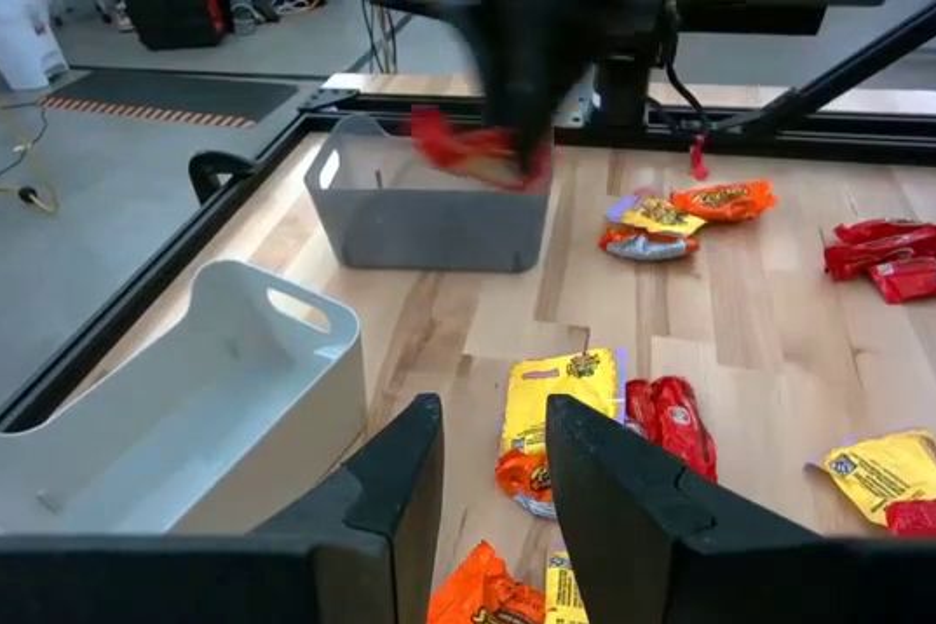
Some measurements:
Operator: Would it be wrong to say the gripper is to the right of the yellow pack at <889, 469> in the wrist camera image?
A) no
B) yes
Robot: B
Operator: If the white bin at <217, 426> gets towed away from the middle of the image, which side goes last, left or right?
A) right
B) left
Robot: A
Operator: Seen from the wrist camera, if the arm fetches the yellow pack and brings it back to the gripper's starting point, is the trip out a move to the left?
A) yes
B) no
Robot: B
